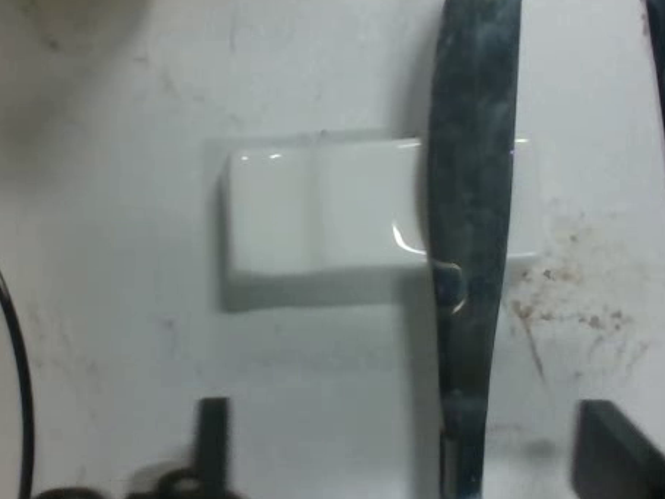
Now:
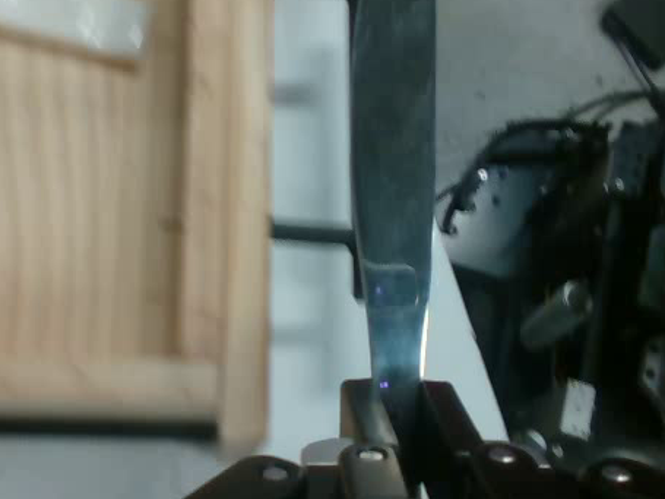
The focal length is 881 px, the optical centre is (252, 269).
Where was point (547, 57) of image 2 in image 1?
out of view
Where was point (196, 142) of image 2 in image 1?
out of view
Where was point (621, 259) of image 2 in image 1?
out of view
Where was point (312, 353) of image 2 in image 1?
out of view
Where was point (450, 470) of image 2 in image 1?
on the gripper
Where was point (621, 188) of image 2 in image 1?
out of view
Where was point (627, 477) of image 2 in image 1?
on the gripper
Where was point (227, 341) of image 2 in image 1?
out of view
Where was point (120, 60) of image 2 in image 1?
out of view
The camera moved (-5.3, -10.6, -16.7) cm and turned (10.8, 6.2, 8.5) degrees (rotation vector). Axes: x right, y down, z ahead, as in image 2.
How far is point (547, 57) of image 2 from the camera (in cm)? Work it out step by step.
Same point in image 1: out of view, so can't triangulate
Depth ≈ 121.0 cm
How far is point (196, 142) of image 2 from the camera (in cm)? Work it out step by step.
Same point in image 1: out of view, so can't triangulate
Depth ≈ 31.4 cm
